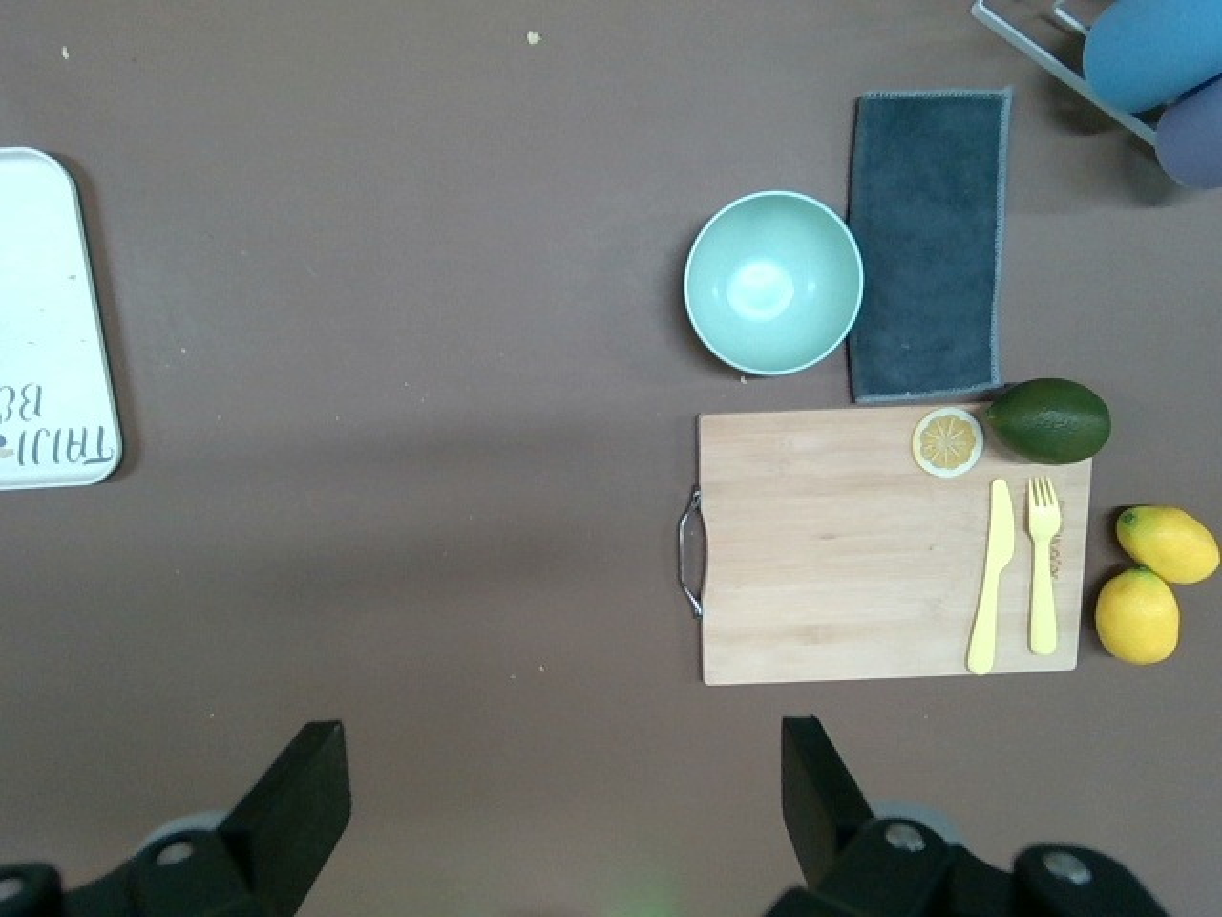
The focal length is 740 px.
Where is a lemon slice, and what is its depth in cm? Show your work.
Pixel: (948, 438)
Endpoints: (913, 442), (982, 442)
Span in the image = 982 - 913 = 69 px
Physical span ≈ 5.7 cm
Distance from the camera = focal length · physical span / span in the image = 740 · 5.7 / 69 = 61.1 cm
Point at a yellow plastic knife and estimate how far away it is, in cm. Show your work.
Pixel: (982, 648)
Endpoints: (980, 674), (1007, 485)
Span in the image = √((1007 - 980)² + (674 - 485)²) = 191 px
Physical span ≈ 16.7 cm
Distance from the camera = focal length · physical span / span in the image = 740 · 16.7 / 191 = 64.7 cm
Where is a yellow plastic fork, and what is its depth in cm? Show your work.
Pixel: (1041, 497)
Endpoints: (1044, 478), (1044, 654)
Span in the image = 654 - 478 = 176 px
Physical span ≈ 15.5 cm
Distance from the camera = focal length · physical span / span in the image = 740 · 15.5 / 176 = 65.2 cm
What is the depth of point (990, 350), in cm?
60.3
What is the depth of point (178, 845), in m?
0.104
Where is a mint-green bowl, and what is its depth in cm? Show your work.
Pixel: (774, 276)
Endpoints: (773, 191), (773, 373)
Span in the image = 373 - 191 = 182 px
Physical span ≈ 13.3 cm
Distance from the camera = focal length · physical span / span in the image = 740 · 13.3 / 182 = 54.1 cm
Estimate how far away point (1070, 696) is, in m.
0.655
